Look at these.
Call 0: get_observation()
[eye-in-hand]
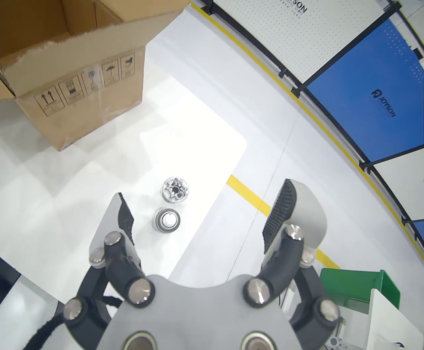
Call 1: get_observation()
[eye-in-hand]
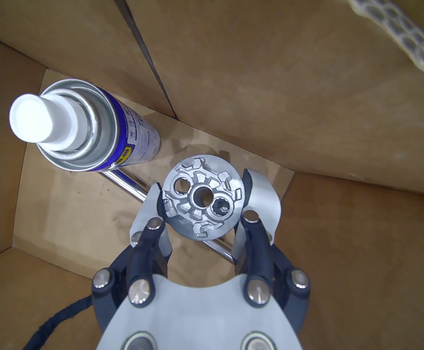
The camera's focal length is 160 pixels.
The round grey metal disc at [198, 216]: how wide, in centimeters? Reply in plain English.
The round grey metal disc at [198, 216] measures 5 cm across.
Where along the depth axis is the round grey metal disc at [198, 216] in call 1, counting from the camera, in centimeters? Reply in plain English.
The estimated depth of the round grey metal disc at [198, 216] in call 1 from the camera is 10 cm.
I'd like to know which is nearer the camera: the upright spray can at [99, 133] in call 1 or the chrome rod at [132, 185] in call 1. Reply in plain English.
For the upright spray can at [99, 133] in call 1 versus the chrome rod at [132, 185] in call 1, closer to the camera is the upright spray can.
